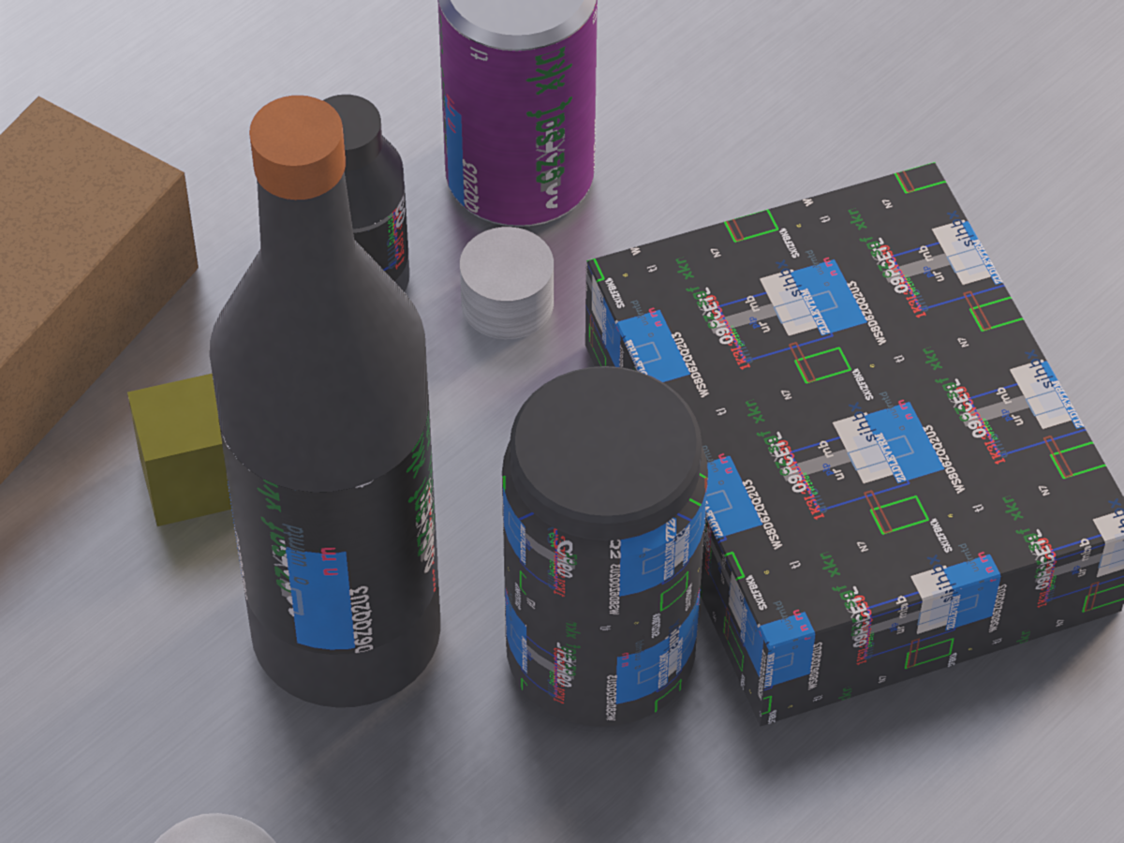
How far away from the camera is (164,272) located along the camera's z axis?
1.337 meters

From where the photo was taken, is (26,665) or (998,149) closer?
(26,665)

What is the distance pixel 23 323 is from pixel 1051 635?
16.91 inches

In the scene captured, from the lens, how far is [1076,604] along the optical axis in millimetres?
1244

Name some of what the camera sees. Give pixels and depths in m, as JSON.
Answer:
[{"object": "jar", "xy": [603, 544], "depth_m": 1.127}, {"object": "cylinder", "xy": [507, 283], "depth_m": 1.326}]

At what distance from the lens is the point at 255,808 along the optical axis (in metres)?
1.211

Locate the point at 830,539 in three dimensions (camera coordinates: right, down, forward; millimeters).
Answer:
(103, 45, 1212)

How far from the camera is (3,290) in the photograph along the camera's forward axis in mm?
1274

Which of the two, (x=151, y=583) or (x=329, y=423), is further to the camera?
(x=151, y=583)

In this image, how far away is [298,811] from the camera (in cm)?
121.0

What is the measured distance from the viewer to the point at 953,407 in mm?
1249

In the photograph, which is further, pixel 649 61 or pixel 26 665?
pixel 649 61

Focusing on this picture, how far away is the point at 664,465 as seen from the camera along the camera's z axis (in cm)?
112.7

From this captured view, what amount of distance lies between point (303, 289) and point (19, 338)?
242mm

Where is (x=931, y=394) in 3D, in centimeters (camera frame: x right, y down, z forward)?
(14.7, -1.1, 125.2)

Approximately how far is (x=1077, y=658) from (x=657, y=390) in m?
0.225

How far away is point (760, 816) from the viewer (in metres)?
1.209

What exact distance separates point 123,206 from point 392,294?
247mm
